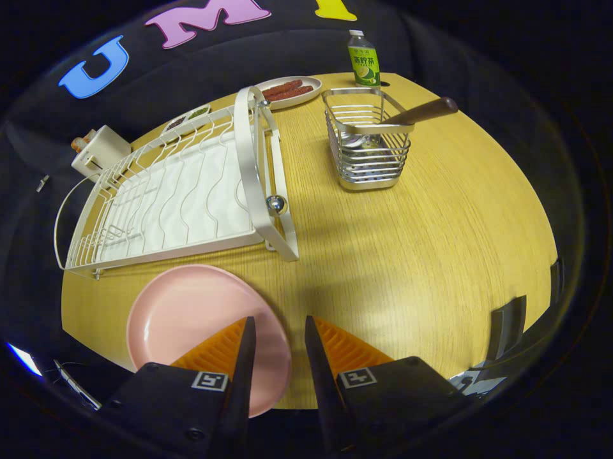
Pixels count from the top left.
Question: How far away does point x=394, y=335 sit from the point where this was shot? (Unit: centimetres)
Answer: 15.1

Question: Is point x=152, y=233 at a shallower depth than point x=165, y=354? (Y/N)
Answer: N

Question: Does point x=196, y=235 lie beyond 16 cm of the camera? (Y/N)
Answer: Y

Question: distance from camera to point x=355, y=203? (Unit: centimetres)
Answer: 22.0

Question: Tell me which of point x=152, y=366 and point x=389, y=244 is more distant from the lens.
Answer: point x=389, y=244

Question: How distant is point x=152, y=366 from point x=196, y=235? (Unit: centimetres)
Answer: 19.6

